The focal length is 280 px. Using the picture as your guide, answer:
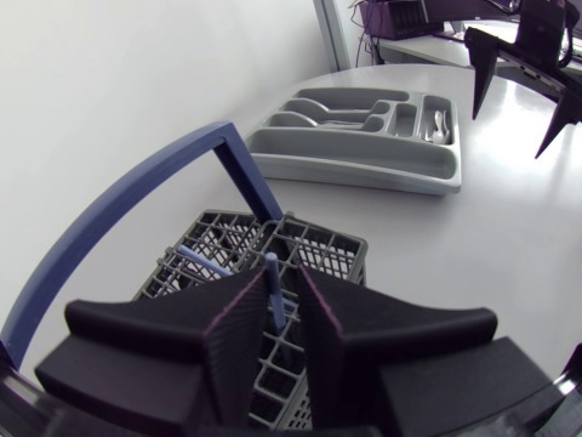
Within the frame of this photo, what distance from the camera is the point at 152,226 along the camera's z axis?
0.460m

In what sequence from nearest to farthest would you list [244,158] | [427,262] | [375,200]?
1. [244,158]
2. [427,262]
3. [375,200]

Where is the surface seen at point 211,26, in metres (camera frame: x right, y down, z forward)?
(-0.231, -0.549, 0.628)

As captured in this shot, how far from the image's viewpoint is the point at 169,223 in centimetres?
45.1

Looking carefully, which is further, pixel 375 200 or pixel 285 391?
pixel 375 200

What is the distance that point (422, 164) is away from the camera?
37.2 cm

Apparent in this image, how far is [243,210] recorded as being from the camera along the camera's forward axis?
42.1 centimetres

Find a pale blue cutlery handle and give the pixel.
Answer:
[273, 291]

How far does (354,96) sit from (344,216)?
324 millimetres

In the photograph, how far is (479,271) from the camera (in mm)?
241

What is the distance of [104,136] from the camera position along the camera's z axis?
48.5cm

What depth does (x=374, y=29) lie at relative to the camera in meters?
1.066

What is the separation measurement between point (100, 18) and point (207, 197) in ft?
1.598

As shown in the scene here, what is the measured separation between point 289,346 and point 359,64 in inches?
57.93

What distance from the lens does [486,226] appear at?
0.900 feet

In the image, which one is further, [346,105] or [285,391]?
[346,105]

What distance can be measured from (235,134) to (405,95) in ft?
1.533

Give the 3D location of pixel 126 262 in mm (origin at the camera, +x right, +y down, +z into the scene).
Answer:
(-279, 80, 406)
